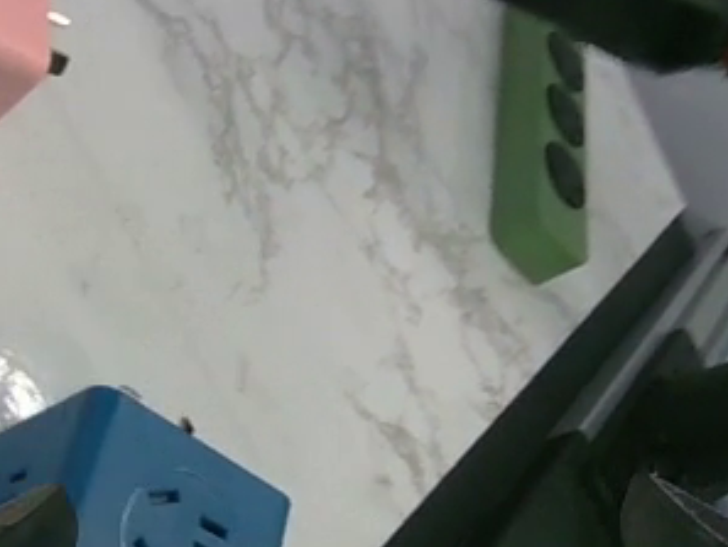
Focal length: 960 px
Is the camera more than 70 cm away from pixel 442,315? No.
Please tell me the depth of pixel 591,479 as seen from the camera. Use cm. 45.8 cm.
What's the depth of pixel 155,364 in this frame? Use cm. 28.8 cm.
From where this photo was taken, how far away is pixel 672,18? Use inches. 14.9 in.
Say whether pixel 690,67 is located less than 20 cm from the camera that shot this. No.
